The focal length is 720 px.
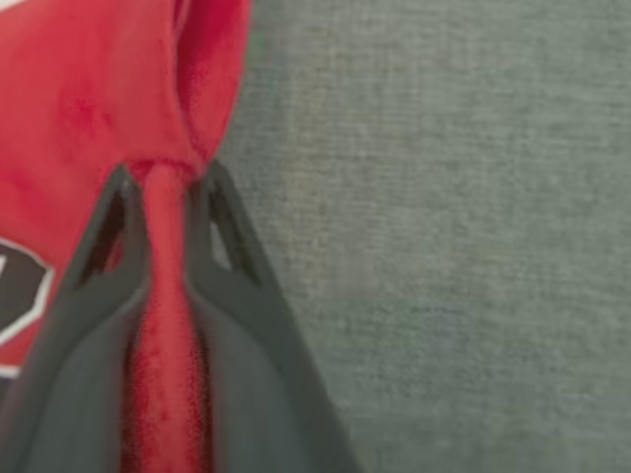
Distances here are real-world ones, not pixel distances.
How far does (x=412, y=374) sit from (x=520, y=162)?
0.146ft

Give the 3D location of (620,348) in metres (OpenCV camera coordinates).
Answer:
(0.052, 0.019, 0.147)

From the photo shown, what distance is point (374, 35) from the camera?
148 mm

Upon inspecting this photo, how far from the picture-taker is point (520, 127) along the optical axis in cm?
14.9

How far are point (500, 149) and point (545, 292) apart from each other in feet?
0.089

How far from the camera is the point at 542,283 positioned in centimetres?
14.6

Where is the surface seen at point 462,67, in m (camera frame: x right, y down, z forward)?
(0.028, -0.033, 0.149)

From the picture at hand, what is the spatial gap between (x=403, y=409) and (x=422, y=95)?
2.31 inches

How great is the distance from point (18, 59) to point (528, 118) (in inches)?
3.88

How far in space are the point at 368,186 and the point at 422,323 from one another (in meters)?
0.027

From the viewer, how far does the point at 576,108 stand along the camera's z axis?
5.92 inches

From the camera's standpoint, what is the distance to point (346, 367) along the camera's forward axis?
14.2 cm

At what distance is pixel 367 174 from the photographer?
0.145 m

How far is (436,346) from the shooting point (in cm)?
14.4

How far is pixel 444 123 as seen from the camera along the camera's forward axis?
14.8cm

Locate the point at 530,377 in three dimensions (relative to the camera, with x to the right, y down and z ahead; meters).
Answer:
(0.036, 0.024, 0.145)

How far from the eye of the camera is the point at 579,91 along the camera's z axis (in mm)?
151

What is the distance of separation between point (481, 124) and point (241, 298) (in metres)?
0.084
